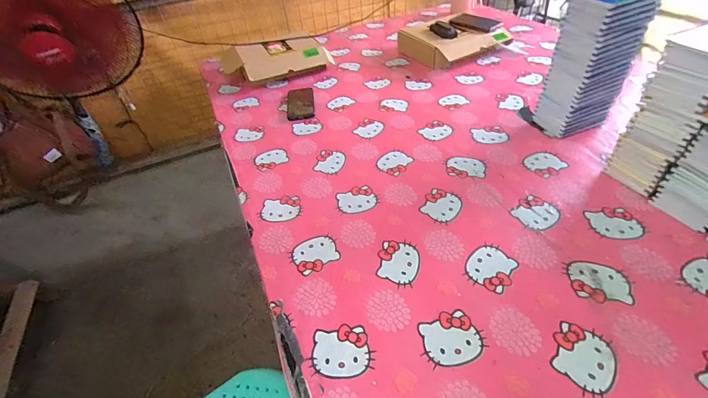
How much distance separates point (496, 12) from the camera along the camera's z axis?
4.820 feet

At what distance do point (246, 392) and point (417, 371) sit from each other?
1.398ft

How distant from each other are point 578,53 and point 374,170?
0.46m

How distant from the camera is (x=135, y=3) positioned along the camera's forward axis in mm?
1163

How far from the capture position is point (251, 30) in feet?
4.66

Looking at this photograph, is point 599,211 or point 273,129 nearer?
point 599,211

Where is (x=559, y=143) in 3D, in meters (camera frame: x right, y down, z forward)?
(0.464, -0.126, 0.788)

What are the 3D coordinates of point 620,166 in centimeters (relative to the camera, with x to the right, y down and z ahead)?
(50.6, -6.1, 66.2)

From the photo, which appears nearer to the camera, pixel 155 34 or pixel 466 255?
pixel 466 255

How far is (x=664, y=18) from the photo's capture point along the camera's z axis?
137.4cm

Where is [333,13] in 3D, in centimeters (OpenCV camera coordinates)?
(-8.7, -79.8, 149.9)

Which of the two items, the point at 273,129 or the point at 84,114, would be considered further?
the point at 84,114

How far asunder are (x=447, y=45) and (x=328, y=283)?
0.89m

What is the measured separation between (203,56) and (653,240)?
1498mm

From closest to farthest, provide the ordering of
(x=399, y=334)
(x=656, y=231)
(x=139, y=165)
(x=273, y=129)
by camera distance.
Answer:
(x=399, y=334) < (x=656, y=231) < (x=273, y=129) < (x=139, y=165)

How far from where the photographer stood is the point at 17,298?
56.27 inches

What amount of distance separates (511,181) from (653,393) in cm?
39.7

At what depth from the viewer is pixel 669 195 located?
59.5 cm

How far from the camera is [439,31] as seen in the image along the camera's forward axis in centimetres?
116.1

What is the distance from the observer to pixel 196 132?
5.377ft

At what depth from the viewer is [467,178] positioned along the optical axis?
0.72 meters

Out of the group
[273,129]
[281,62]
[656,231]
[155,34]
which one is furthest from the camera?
[155,34]

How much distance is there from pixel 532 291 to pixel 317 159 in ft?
1.71
